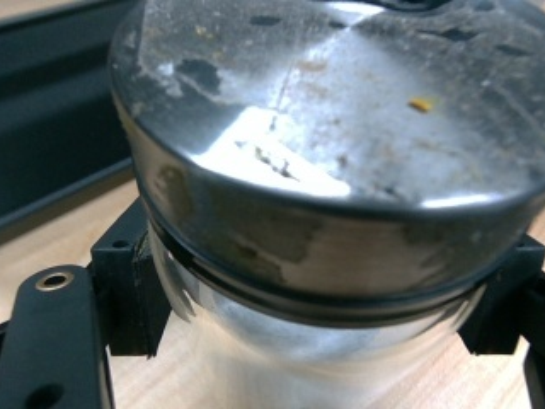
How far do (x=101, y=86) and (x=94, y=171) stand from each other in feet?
0.25

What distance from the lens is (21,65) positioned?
0.764 ft

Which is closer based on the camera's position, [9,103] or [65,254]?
[65,254]

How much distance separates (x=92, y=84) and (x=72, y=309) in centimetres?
20.0

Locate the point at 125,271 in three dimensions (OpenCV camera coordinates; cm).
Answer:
(-3.1, 1.4, 7.7)

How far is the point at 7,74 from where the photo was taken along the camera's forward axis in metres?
0.23

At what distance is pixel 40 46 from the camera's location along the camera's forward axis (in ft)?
0.82

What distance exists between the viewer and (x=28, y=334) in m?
0.06

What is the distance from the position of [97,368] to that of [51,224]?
0.13 meters

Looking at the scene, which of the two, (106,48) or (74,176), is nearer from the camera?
(74,176)

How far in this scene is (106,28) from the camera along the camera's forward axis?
0.27 meters

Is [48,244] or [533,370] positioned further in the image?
[48,244]

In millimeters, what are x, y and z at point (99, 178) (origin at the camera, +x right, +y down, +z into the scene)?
(-81, -12, 173)

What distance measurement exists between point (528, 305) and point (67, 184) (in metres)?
0.18

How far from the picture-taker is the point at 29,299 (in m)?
0.07

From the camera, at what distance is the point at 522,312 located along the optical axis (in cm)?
7.6

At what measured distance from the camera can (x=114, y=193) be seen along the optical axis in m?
0.17

